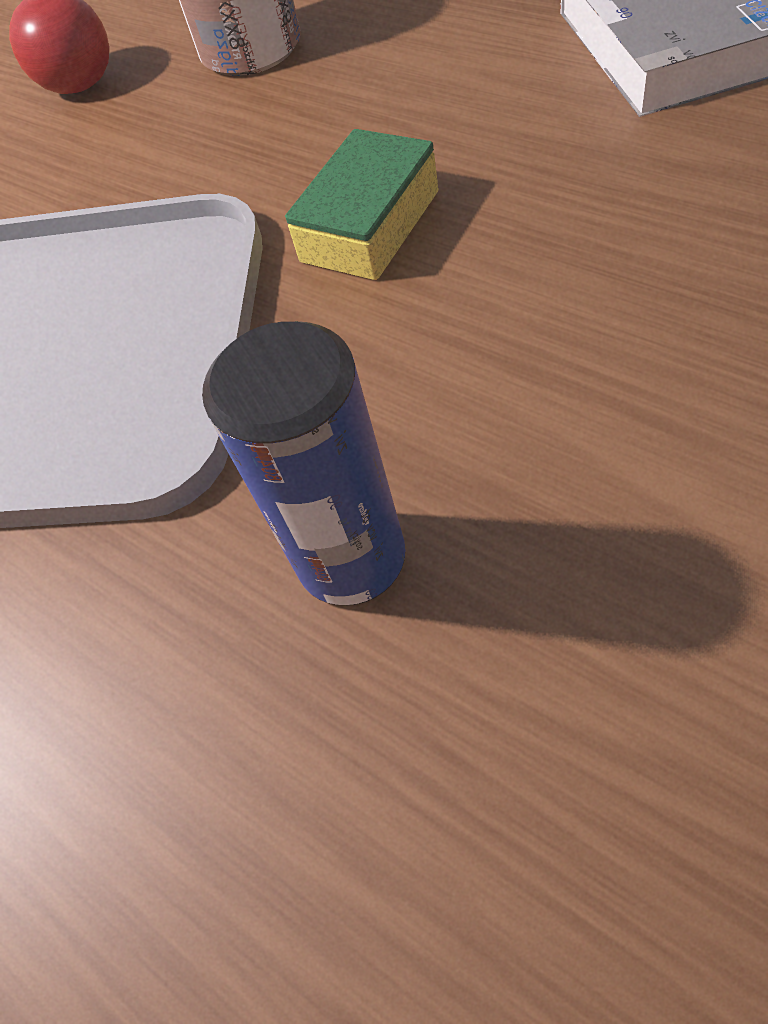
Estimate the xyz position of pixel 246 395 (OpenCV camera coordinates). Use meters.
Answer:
(-0.045, -0.038, 0.256)

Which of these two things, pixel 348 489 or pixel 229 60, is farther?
pixel 229 60

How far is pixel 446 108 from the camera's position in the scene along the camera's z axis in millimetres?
552

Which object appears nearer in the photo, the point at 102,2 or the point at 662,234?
the point at 662,234

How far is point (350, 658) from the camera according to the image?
346mm

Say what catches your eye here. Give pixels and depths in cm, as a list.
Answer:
- sponge (364, 203): 45.4 cm

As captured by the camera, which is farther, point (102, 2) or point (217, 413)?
point (102, 2)

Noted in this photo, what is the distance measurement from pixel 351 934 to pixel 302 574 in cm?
14.1

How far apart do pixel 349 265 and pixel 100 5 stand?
0.478m

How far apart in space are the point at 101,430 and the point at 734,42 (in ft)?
1.494

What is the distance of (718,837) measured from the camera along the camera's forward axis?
0.286 meters

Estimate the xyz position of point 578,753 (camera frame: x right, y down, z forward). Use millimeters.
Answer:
(77, 96, 310)

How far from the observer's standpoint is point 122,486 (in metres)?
0.414

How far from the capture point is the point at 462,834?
30.1 centimetres

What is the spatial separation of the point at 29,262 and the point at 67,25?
0.209m

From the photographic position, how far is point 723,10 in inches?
19.99

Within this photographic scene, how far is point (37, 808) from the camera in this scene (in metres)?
0.333

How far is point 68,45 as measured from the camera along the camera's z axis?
596 millimetres
